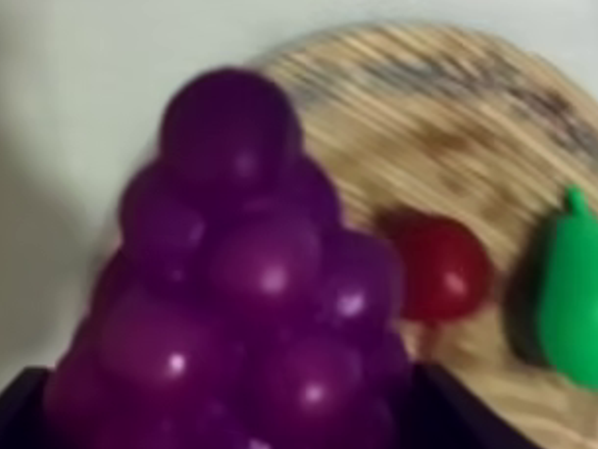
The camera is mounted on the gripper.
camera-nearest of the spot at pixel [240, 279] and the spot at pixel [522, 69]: The spot at pixel [240, 279]
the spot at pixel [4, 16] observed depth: 11.9 inches
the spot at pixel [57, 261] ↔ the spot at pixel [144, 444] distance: 9.0 inches
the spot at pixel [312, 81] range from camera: 13.1 inches
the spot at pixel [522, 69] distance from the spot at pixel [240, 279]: 11.6 inches
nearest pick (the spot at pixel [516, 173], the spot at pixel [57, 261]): The spot at pixel [57, 261]
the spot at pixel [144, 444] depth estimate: 4.0 inches
